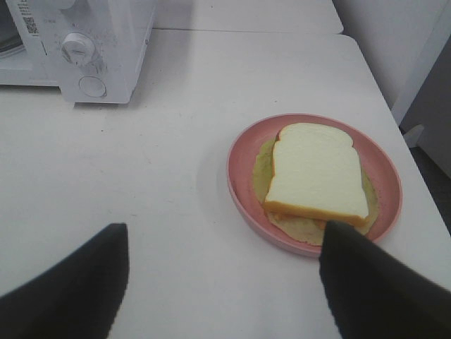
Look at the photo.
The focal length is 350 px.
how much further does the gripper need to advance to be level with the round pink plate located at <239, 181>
29.3 centimetres
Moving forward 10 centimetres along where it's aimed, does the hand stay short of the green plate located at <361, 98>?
I can't tell, because I don't see any green plate.
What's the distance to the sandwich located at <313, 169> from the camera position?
39.9 centimetres
